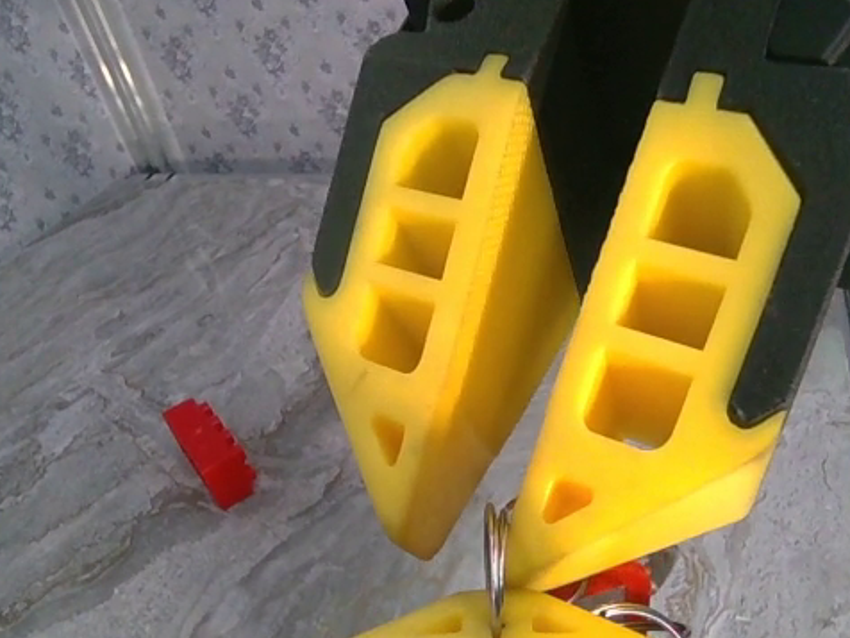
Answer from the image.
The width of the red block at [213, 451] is 1in.
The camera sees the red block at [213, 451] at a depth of 14in.
